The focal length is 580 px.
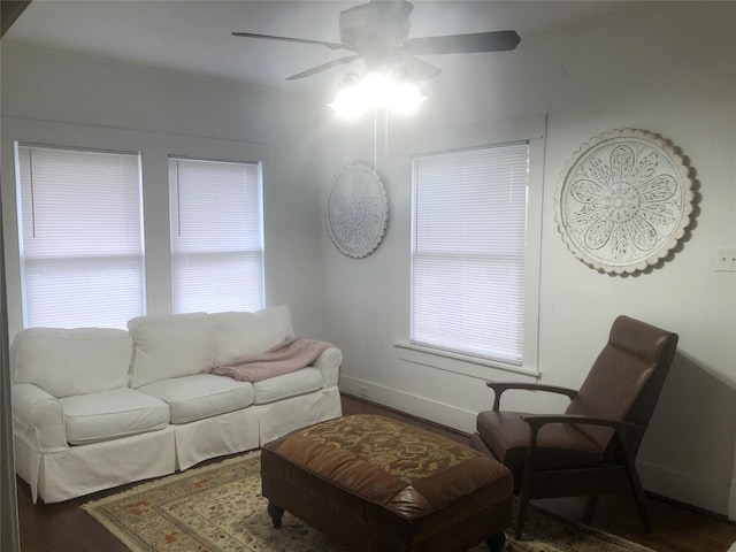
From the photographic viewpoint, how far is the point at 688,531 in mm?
2795

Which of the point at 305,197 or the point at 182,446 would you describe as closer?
the point at 182,446

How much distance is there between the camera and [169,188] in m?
4.35

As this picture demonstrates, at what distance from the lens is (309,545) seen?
2.67 metres

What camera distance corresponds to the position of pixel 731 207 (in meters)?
2.83

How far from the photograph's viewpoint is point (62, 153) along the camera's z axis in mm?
3873

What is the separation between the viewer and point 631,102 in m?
3.16

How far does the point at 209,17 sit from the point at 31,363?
7.32 ft

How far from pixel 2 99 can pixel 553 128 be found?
3.40 metres

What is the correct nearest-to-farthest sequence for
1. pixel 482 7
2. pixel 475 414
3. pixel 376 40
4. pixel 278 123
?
pixel 376 40, pixel 482 7, pixel 475 414, pixel 278 123

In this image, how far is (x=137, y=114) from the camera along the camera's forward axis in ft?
13.6

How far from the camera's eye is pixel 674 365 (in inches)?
121

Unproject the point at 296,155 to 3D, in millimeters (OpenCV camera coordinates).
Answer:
(-630, -1054, 5055)

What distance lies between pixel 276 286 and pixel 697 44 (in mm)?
3461

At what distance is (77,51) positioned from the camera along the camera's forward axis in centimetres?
377

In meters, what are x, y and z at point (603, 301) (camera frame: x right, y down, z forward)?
(1.37, 0.15, 3.36)

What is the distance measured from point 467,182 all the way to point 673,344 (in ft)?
5.87

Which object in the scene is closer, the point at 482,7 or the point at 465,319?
the point at 482,7

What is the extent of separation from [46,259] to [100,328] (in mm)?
594

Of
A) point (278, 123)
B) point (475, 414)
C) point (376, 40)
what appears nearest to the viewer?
point (376, 40)

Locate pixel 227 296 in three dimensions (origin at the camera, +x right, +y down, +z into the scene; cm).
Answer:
(-116, 17, 474)

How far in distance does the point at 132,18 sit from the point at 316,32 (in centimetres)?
102

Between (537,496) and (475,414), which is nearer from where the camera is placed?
(537,496)
